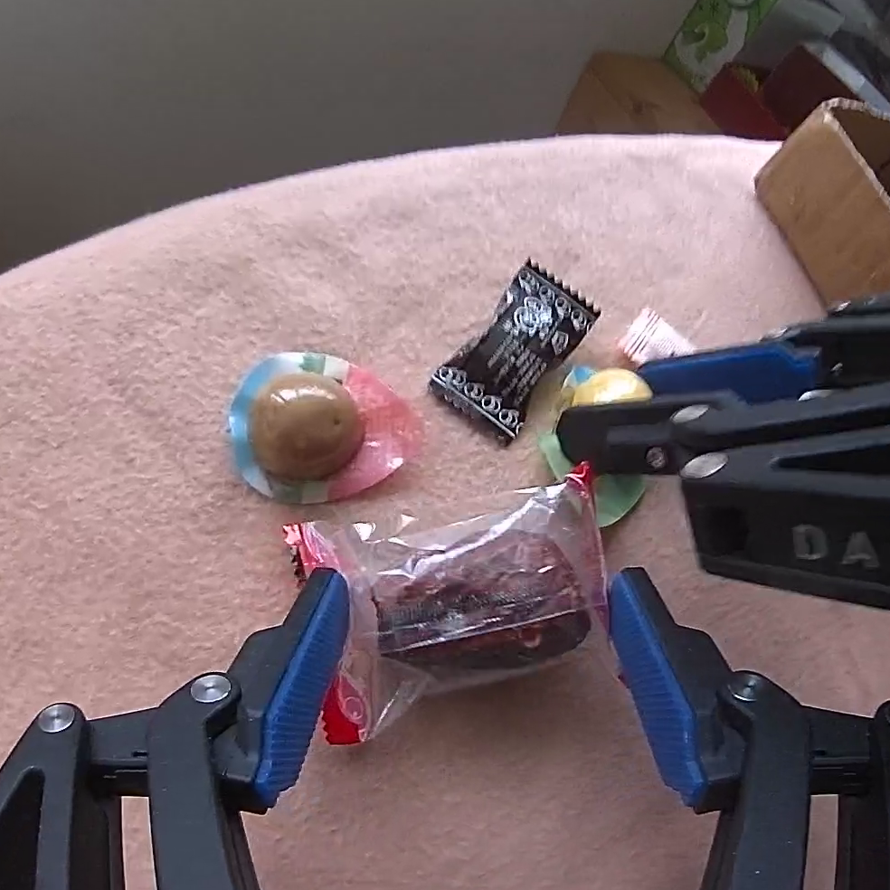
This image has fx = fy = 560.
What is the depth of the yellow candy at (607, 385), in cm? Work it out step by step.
Actual size: about 2.0 cm
Edges: (575, 389), (645, 382)
Size in the image = sqrt((645 - 575)^2 + (389 - 382)^2) = 70 px
Distance = focal length * actual size / size in the image = 560 * 2.0 / 70 = 16.0 cm
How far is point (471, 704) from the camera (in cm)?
13.2
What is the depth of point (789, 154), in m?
0.20
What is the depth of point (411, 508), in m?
0.14
